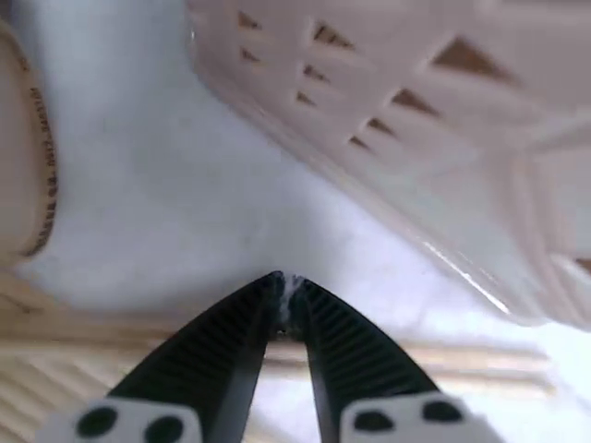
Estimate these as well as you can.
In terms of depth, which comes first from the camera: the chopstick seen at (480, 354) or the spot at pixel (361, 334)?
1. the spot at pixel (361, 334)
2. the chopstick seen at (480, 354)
1.
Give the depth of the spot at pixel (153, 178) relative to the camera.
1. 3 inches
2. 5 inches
2.
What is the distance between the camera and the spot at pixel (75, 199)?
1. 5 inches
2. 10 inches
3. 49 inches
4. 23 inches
1.
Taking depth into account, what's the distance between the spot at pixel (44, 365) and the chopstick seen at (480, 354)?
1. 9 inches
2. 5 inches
2.
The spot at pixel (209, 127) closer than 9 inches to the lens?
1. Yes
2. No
1.
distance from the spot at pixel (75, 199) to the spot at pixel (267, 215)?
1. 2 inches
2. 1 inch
1.
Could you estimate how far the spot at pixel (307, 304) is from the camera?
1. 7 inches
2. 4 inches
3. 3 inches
2.
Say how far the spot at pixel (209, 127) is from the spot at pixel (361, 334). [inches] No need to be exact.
3 inches.
